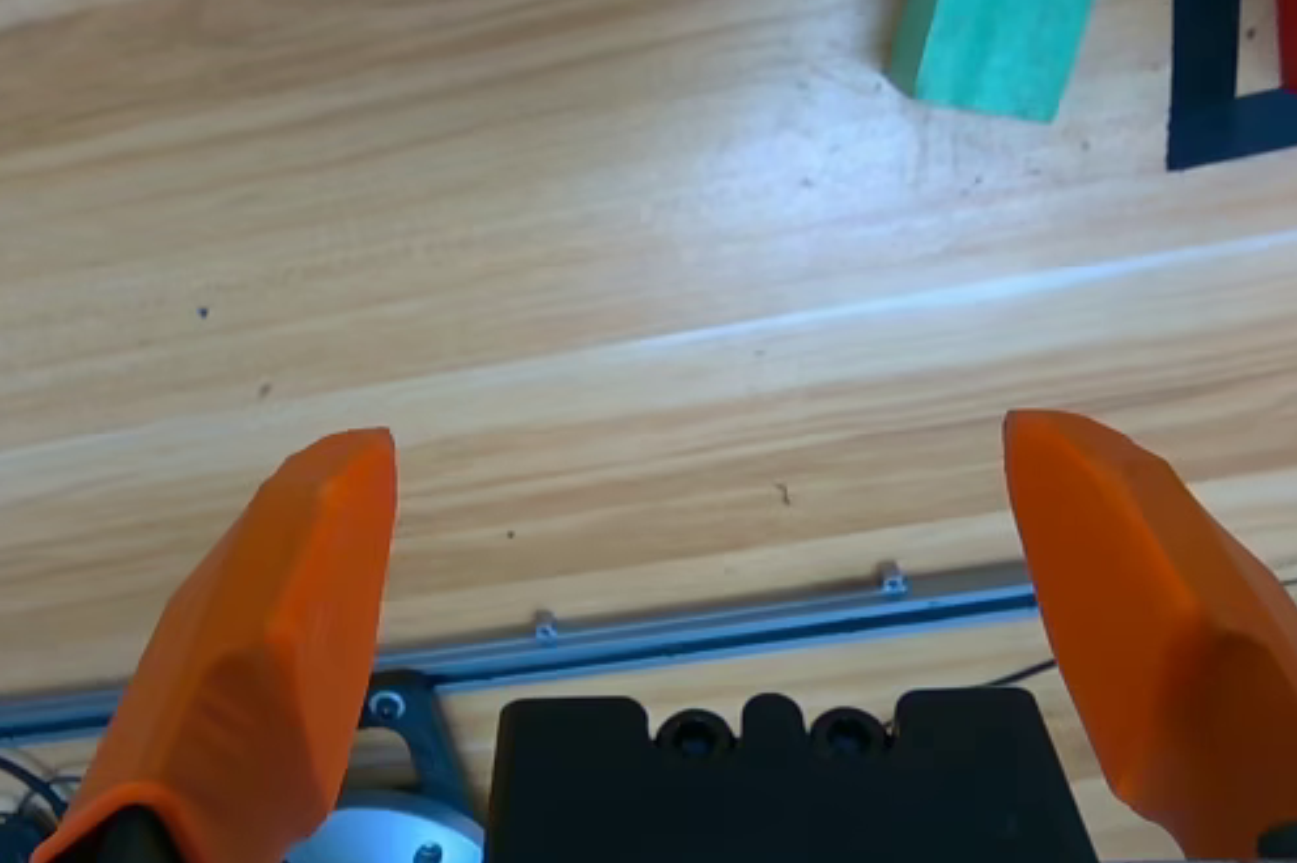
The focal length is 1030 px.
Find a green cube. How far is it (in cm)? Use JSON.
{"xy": [997, 30], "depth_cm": 27.2}
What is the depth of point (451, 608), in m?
0.410
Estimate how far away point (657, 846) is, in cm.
6.9
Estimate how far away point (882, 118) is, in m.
0.322
